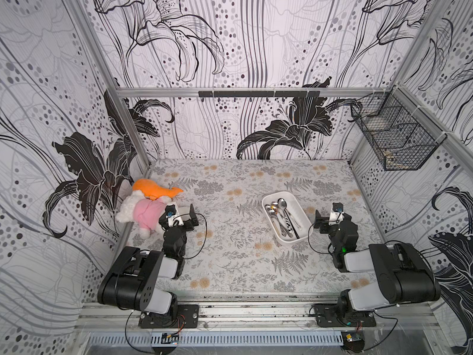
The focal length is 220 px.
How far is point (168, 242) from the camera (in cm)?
67.5
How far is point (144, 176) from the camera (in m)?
1.234
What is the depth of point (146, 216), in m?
0.916
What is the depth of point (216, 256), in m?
0.897
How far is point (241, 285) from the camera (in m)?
0.823
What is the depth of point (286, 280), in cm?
83.4
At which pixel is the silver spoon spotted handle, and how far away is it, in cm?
(287, 224), 95.8 cm
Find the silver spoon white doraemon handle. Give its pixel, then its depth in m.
(270, 211), 0.999 m
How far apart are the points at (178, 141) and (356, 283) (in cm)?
104.1
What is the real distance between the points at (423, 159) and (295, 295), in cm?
67.0
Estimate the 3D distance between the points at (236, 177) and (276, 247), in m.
0.435
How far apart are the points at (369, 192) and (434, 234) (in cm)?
38.8
